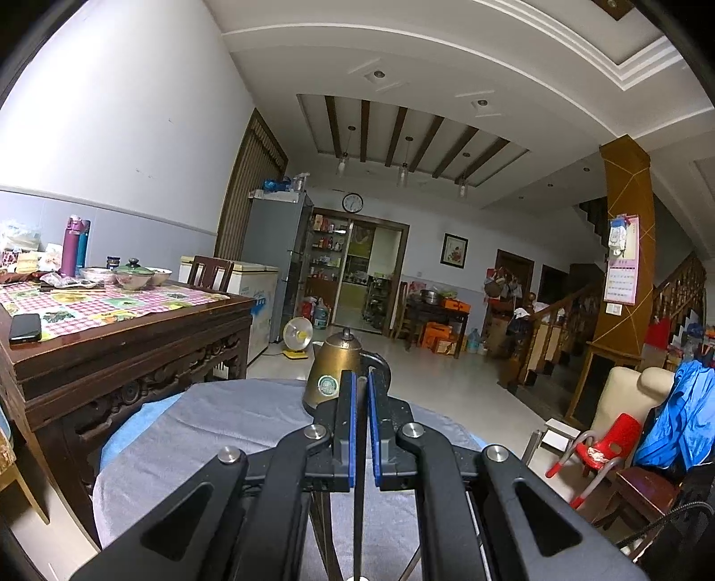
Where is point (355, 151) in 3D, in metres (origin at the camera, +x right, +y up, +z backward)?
(-0.014, 2.262, -3.556)

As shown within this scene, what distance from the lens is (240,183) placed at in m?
2.530

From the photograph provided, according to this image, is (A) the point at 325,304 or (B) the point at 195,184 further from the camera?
(A) the point at 325,304

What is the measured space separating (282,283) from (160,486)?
2.794 m

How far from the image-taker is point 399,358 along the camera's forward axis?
3549mm

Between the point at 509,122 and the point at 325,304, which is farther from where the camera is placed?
the point at 325,304

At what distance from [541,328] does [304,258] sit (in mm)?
3242

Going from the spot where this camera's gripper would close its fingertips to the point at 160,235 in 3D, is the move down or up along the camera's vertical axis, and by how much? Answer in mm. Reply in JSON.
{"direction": "up", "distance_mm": 535}

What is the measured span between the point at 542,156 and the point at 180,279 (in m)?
3.706

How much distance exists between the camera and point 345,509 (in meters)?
0.358

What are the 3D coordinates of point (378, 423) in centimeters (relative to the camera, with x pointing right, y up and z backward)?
(0.7, -3.8, -8.4)

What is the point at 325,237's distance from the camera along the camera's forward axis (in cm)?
476.8

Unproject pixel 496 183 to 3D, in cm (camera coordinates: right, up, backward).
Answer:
(209.9, 184.6, -344.3)

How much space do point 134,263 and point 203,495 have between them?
0.962 metres

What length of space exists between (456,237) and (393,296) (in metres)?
1.620

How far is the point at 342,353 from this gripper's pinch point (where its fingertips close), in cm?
52.9

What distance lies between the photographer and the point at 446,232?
468.3cm

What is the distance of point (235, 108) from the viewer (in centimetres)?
187.8

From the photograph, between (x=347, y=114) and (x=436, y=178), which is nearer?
(x=347, y=114)

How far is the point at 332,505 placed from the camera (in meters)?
0.363

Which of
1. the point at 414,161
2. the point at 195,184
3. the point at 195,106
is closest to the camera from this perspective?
the point at 195,106

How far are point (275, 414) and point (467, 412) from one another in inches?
80.58

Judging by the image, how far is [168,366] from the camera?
541 mm

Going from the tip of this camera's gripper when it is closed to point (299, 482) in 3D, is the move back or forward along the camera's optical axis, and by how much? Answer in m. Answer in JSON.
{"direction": "back", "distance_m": 0.072}

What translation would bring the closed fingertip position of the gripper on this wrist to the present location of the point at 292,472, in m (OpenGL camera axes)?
(-0.017, -0.009, 0.069)

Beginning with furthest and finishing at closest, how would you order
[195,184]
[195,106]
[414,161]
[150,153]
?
[414,161]
[195,184]
[195,106]
[150,153]

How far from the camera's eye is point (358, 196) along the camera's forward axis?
4596mm
